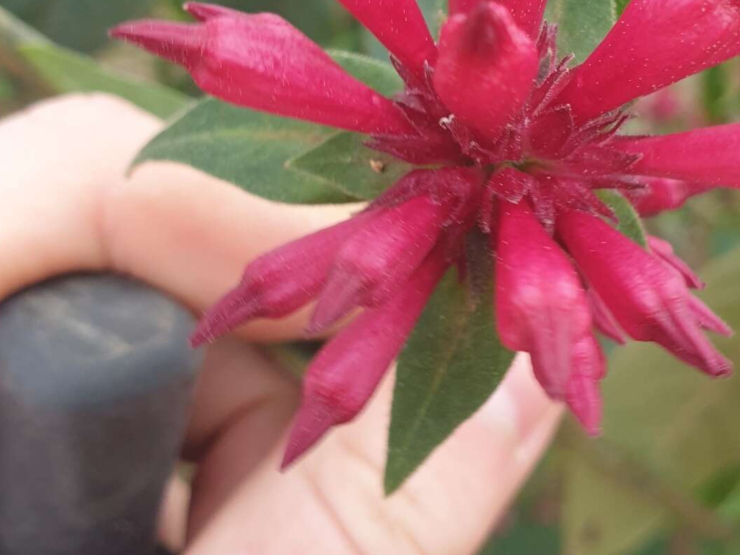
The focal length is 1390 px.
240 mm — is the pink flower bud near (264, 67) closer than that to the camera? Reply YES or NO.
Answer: YES
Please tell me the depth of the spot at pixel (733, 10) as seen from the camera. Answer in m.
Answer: Maybe 0.135 m.
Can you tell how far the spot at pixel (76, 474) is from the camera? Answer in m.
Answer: Its depth is about 0.166 m.
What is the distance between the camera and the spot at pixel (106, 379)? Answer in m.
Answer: It's roughly 0.160 m from the lens.
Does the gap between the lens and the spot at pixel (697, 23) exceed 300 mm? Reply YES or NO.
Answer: NO
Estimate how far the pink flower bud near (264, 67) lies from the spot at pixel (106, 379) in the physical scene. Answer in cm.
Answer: Estimated: 4.6 cm.
